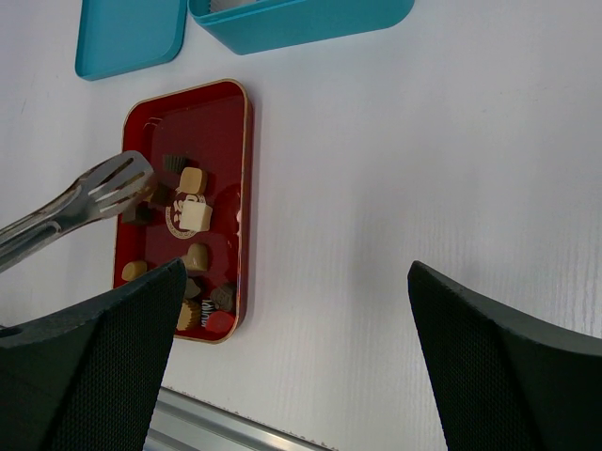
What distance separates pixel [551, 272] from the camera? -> 0.224 meters
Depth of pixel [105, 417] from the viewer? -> 0.090 meters
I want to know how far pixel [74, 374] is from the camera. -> 0.078 meters
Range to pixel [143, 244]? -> 0.396 meters
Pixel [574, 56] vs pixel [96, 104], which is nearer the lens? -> Pixel [574, 56]
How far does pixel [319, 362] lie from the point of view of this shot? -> 0.290 meters
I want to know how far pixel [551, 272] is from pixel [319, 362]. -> 0.173 meters
